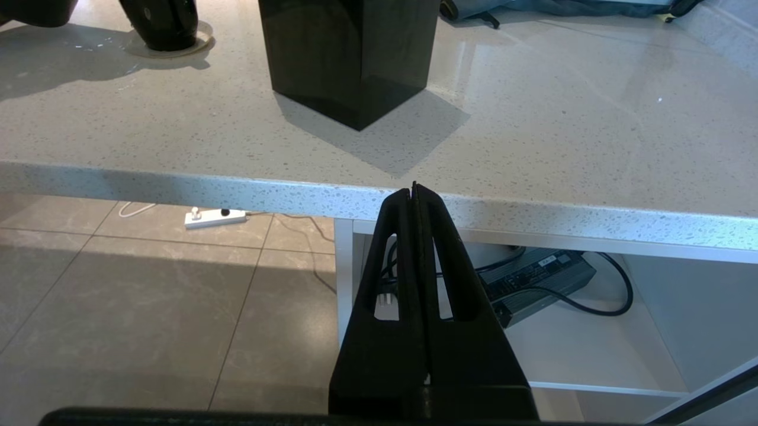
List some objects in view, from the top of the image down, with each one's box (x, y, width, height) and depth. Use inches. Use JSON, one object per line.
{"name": "black cup", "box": [119, 0, 79, 51], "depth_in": 17.9}
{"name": "black square box", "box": [259, 0, 180, 130], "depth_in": 13.2}
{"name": "white power strip", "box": [185, 207, 61, 22], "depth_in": 53.6}
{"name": "black power adapter", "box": [480, 248, 116, 80], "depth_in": 27.2}

